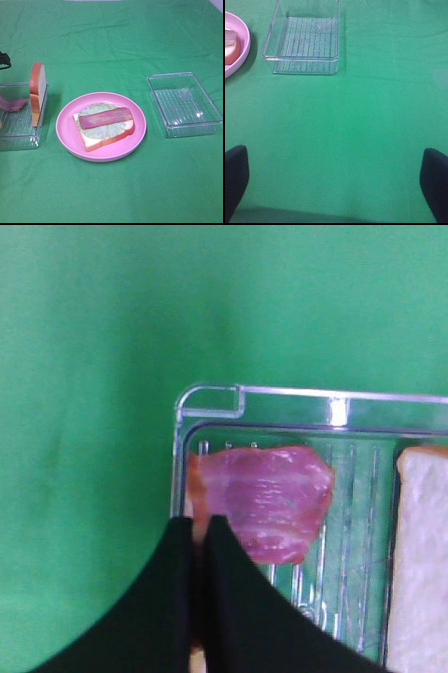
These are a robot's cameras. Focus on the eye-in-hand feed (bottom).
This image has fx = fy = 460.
So how far away from us is the bacon at column 271, row 501 in this picture (cm)? A rough figure will do. Leave out the unit.

19

how about the spot at column 201, row 609, is it farther than 5 centimeters from the camera
Write 1 for yes and 0 for no.

1

How far back from the lens is the bread at column 439, row 561 (cm)? A rough figure will do. Leave out the unit.

19

Need depth of the spot at column 278, row 495 from the camera. (Unit: cm) A rough figure will do. Leave out the unit.

19

what's the real distance the bread at column 439, row 561 to the bacon at column 271, row 501
(Unit: cm) A rough figure will do. Leave out the unit.

7

For the log: distance between the spot at column 251, row 392 and the spot at column 278, row 495 (cm)? A rough figure will do. Leave out the unit.

4

Looking at this photo, would you say the spot at column 304, row 642 is nearer to the camera than the spot at column 384, row 320? Write 1 for yes and 0 for no.

1

